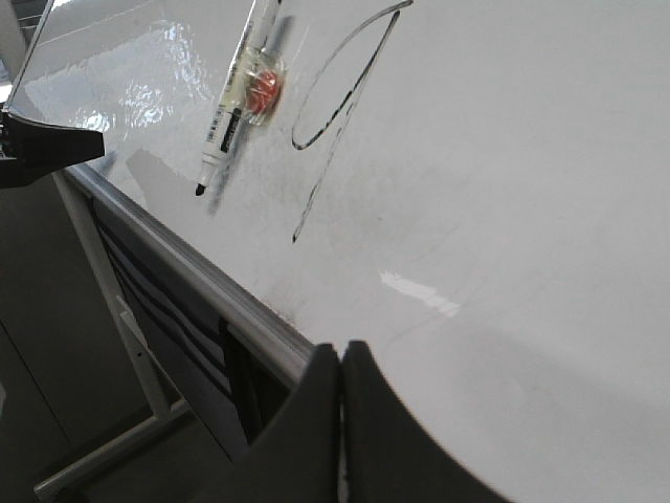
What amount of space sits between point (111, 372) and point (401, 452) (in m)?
1.265

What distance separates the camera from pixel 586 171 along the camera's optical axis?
186 millimetres

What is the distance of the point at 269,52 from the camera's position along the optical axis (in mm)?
344

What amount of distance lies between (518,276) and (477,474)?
0.238ft

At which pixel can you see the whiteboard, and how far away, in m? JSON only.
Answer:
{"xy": [503, 210], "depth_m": 0.204}

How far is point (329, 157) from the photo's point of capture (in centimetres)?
28.0

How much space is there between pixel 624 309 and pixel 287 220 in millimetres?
176

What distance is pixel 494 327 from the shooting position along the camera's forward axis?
0.195 meters

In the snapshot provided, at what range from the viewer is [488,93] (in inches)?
8.73

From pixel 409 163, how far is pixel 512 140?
0.049 meters

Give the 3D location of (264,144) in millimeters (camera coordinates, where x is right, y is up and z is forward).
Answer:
(-47, 61, 324)

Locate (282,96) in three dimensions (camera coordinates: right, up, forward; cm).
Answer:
(-3.6, 9.0, 32.3)

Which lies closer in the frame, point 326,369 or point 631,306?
point 326,369

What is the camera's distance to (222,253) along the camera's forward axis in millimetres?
326

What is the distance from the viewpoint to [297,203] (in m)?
0.288

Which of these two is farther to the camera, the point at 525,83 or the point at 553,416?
the point at 525,83

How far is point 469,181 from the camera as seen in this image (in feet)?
0.713

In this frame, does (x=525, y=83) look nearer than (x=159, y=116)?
Yes

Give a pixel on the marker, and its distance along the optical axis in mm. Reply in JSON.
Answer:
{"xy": [232, 110], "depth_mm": 322}
